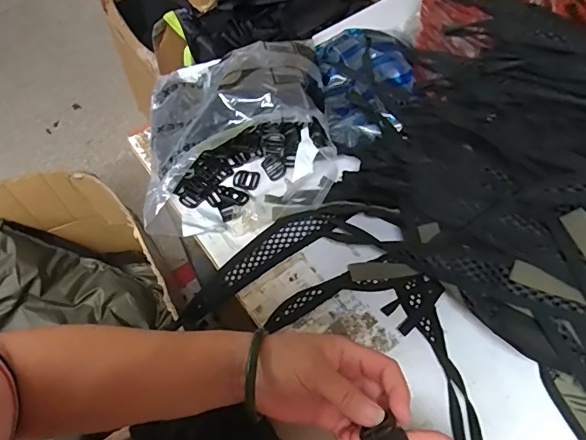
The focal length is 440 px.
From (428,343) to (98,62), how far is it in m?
1.65

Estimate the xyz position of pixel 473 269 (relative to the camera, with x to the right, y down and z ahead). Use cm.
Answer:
(18.0, 4.9, 46.0)

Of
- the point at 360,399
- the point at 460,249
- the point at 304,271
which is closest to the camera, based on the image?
the point at 360,399

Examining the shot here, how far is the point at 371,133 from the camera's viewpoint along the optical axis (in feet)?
1.85

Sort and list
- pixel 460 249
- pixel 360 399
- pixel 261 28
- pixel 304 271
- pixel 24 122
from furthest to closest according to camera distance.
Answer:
1. pixel 24 122
2. pixel 261 28
3. pixel 304 271
4. pixel 460 249
5. pixel 360 399

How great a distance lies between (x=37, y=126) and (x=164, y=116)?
4.071 ft

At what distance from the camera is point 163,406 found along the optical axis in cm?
34.7

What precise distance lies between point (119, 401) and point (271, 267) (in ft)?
0.79

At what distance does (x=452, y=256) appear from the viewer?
1.535 feet

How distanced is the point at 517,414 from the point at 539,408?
0.02 meters

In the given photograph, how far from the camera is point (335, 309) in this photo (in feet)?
1.66

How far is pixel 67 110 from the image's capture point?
1597 millimetres

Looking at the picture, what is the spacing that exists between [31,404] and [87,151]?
4.554ft

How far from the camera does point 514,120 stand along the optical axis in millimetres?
470

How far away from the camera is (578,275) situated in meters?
0.43

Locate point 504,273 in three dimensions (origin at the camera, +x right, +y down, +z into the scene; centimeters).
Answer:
(20.7, 5.3, 45.2)

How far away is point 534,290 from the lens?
0.44 meters

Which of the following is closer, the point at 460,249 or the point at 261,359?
the point at 261,359

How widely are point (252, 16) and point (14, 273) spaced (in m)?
0.73

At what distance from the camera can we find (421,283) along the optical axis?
20.41 inches

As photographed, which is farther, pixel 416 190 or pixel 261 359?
pixel 416 190

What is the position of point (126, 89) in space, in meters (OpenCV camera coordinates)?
(-0.617, -0.482, 1.590)

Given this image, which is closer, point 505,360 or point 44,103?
point 505,360
